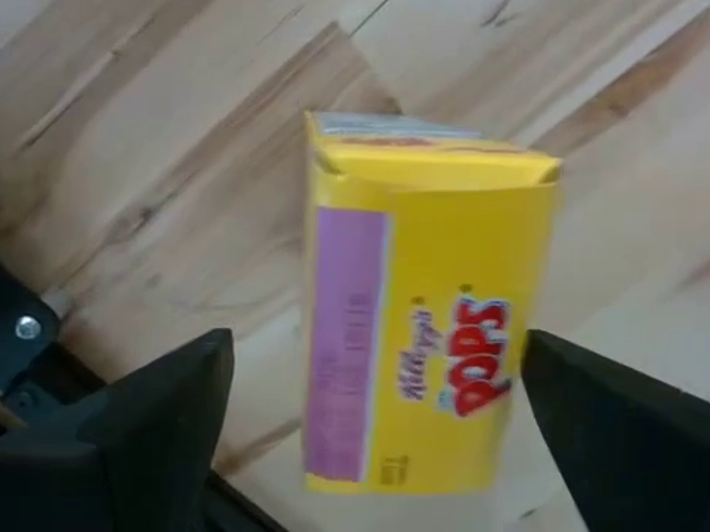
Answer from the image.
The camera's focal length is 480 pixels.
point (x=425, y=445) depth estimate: 3.8 inches
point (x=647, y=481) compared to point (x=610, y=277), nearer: point (x=647, y=481)
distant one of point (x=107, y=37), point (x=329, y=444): point (x=107, y=37)
